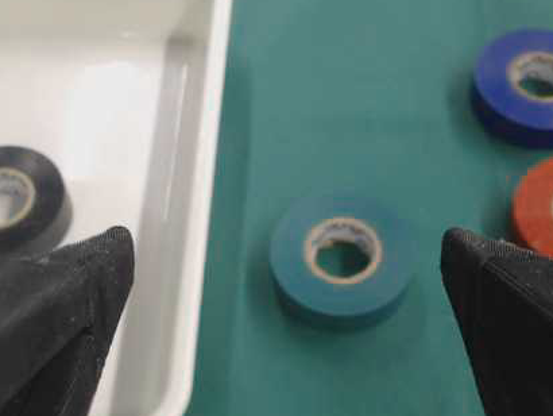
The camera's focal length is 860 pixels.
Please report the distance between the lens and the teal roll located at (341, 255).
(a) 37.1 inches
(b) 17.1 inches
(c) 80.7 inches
b
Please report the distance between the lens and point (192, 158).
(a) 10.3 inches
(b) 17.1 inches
b
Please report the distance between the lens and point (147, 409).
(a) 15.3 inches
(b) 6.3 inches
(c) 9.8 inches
a
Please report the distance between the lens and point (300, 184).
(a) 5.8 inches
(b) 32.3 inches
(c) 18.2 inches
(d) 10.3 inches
c
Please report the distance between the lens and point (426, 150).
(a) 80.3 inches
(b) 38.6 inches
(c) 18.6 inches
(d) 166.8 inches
c
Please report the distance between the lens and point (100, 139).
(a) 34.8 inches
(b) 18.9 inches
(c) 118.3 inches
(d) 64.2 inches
b
